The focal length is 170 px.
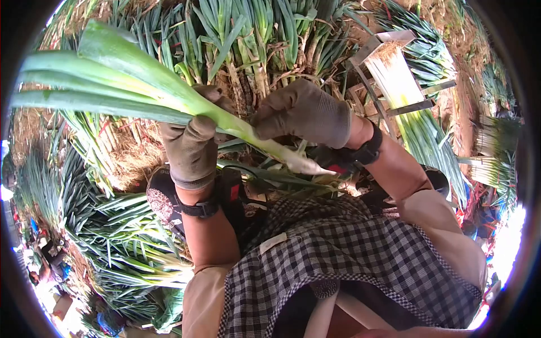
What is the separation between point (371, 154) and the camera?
20.6cm

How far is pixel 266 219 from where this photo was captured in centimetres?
39.3

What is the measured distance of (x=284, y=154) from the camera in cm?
25.9

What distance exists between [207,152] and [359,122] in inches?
7.46

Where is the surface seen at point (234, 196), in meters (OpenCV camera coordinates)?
(-0.053, 0.048, 0.290)

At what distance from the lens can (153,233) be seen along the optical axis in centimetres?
72.9

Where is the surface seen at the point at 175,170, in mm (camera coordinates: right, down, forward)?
(-108, 2, 188)

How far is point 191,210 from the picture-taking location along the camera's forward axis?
24.0 cm

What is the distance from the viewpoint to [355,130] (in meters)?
0.185

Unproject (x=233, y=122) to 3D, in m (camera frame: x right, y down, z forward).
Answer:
(-0.033, -0.047, 0.173)

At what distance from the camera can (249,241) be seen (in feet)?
1.185

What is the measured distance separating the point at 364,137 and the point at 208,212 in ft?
0.801

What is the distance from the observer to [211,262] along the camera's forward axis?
30.9 cm

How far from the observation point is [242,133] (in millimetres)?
188
